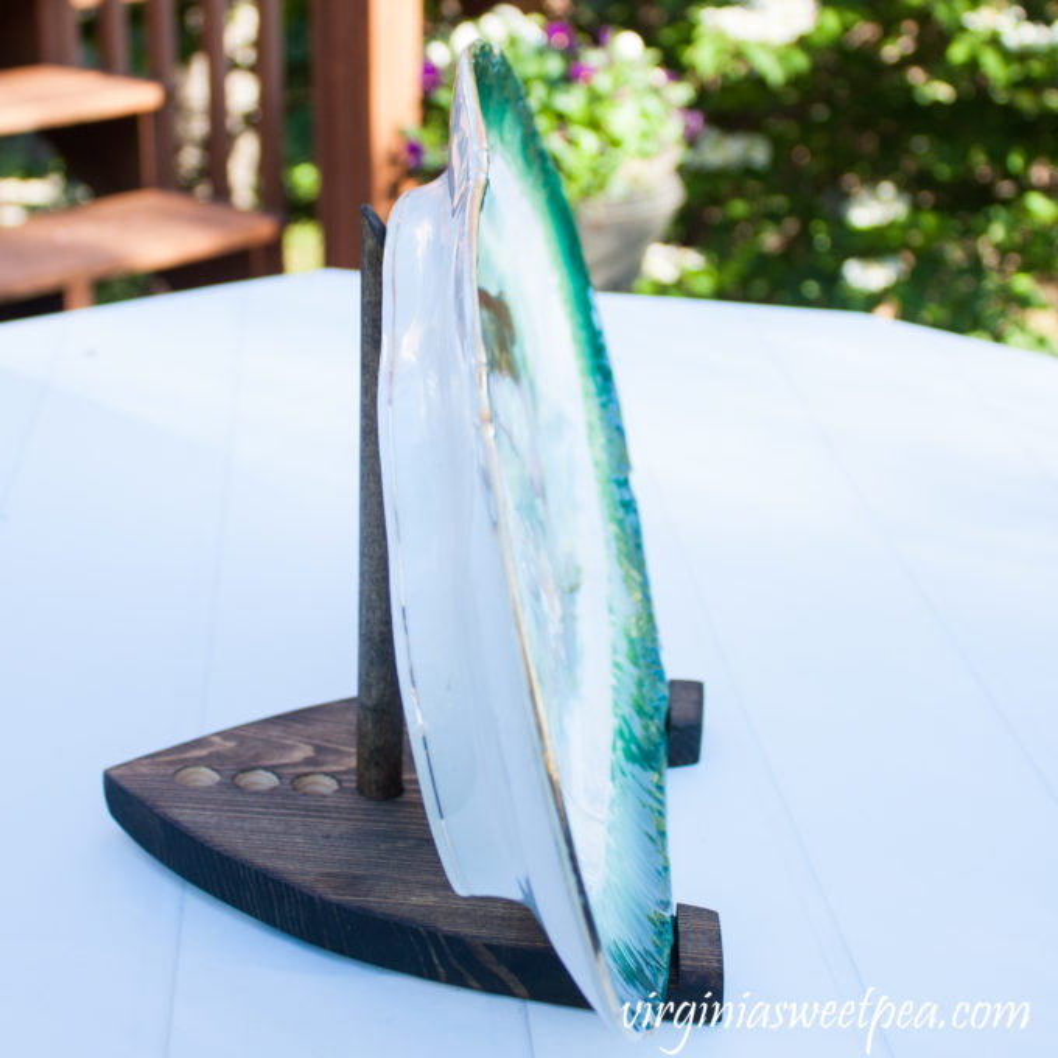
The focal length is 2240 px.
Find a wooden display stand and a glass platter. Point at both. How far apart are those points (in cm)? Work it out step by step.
Wooden display stand: at (366, 808), depth ≈ 77.4 cm
Glass platter: at (518, 556), depth ≈ 60.9 cm
Difference across the image ≈ 10.4 cm
Depth difference = 77.4 - 60.9 = 16.5 cm
Distance = sqrt(difference across the image^2 + depth difference^2) = sqrt(10.4^2 + 16.5^2) = 19.5 cm
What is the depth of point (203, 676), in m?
0.89
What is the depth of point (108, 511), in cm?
103.0
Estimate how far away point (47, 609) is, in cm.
93.0
